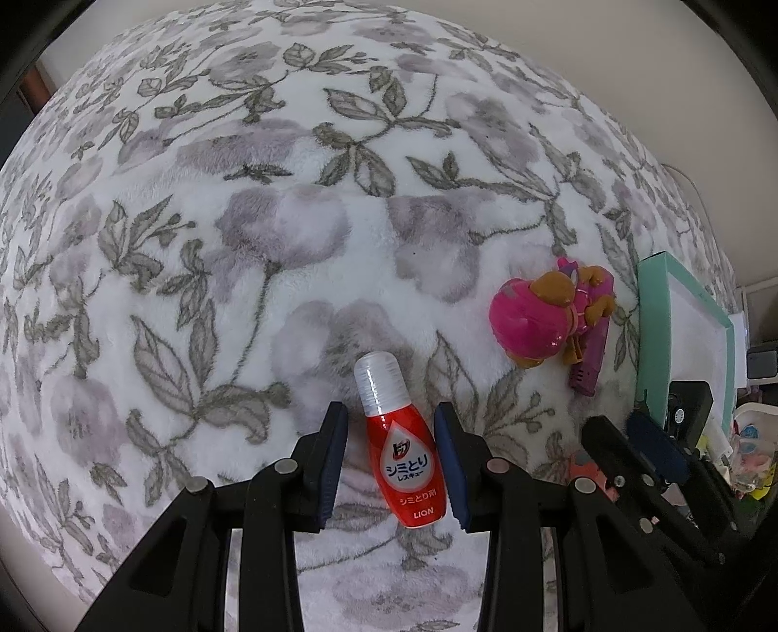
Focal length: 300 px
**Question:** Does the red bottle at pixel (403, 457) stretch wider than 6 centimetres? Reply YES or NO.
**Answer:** NO

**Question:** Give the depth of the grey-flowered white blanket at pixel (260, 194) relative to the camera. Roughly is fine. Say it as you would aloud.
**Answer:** thirteen centimetres

